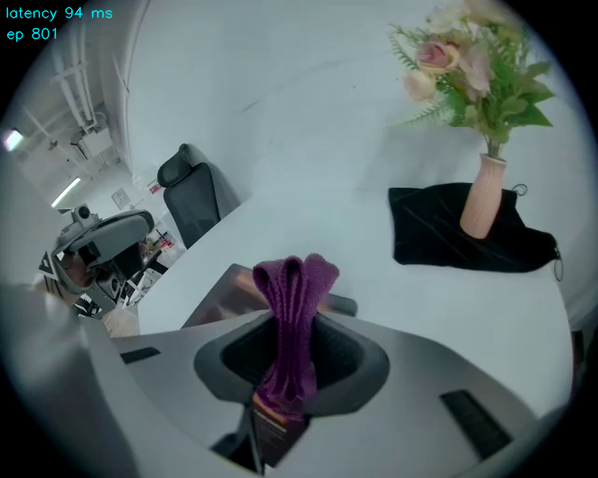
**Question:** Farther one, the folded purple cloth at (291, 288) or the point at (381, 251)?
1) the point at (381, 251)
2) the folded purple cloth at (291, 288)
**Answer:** 1

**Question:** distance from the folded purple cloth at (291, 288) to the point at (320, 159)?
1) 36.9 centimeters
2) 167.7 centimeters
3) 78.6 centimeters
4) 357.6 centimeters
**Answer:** 1

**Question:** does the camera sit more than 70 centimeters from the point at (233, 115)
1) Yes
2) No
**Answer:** 2

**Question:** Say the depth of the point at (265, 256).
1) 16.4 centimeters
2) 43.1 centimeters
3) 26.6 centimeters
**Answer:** 3

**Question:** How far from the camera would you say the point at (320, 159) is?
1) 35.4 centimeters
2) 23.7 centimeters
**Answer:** 1

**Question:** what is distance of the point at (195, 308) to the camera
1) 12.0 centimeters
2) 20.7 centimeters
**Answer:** 2

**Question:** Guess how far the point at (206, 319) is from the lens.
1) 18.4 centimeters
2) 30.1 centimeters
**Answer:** 1

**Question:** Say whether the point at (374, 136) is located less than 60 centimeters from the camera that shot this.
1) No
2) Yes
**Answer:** 2

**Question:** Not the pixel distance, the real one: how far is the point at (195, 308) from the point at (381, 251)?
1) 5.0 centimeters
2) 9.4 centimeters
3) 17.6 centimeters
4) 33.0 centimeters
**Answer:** 4

